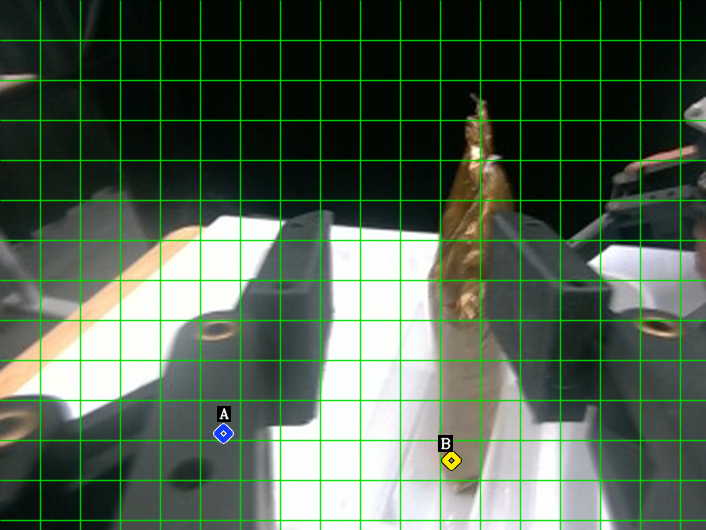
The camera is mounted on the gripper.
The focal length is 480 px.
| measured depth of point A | 5.6 cm |
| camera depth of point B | 23.8 cm |
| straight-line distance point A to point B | 20.8 cm |
